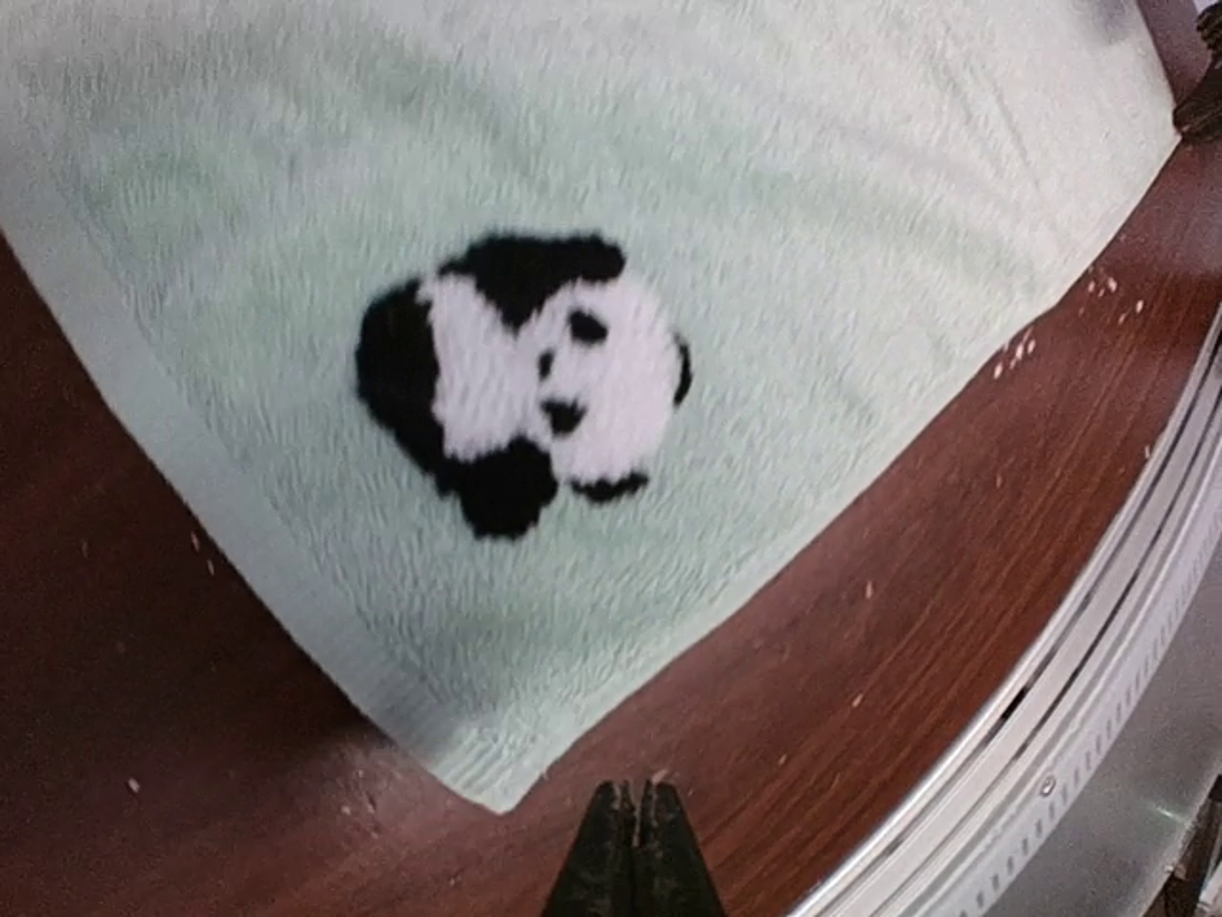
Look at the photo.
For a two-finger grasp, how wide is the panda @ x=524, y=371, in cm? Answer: Around 5.8 centimetres, I'd say.
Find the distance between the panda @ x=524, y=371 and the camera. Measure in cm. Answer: 12.0 centimetres.
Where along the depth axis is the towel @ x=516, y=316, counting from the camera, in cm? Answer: I'd say 11.8 centimetres.
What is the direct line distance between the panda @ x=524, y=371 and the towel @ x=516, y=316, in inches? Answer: I get 0.4 inches.
